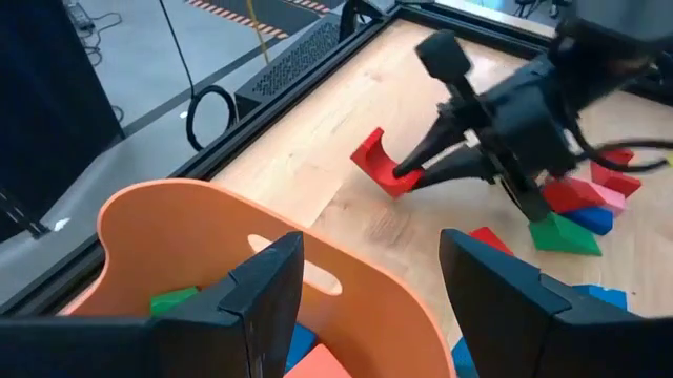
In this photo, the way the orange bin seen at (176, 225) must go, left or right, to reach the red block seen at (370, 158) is right.
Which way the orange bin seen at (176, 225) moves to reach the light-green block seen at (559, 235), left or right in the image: right.
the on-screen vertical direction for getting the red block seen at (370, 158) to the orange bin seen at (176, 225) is down
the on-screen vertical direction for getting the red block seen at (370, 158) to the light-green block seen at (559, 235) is down
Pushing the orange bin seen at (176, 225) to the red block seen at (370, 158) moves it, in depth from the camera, farther
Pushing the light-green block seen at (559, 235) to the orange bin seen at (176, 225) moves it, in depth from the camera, closer
